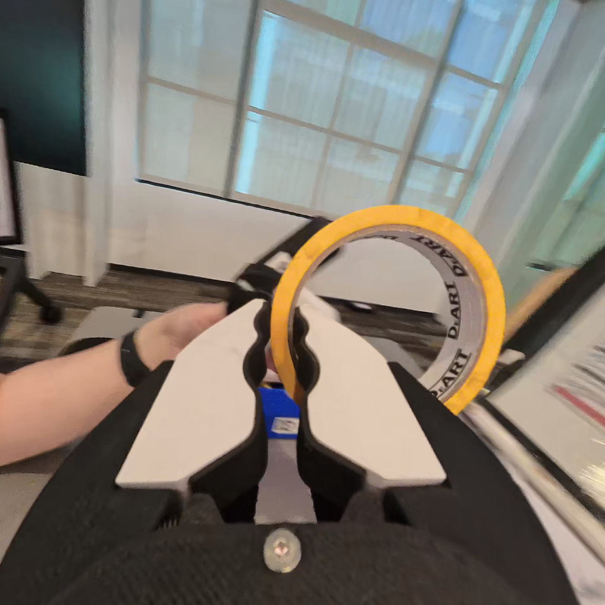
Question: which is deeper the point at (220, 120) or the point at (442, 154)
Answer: the point at (442, 154)

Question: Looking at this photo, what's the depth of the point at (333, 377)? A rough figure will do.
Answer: 0.1 m

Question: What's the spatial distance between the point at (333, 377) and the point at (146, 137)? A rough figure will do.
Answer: 3.0 m

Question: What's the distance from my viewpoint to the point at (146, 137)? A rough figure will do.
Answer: 2.5 m

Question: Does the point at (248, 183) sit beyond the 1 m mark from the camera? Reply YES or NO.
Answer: YES

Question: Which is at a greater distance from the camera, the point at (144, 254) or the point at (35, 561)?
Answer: the point at (144, 254)

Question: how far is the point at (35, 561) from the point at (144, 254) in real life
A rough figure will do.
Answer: 3.0 m

